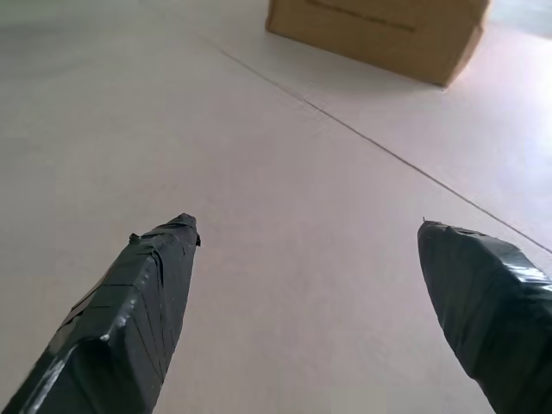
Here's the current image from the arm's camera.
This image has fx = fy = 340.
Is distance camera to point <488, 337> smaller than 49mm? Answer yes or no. no
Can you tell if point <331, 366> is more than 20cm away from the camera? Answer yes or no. no
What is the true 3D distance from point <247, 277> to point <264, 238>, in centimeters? Estimated: 2.6cm.
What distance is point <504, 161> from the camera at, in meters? 0.256m from the camera.
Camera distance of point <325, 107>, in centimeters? I'd estimate 29.1cm.
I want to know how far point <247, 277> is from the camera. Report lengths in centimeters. Roughly 16.9cm.
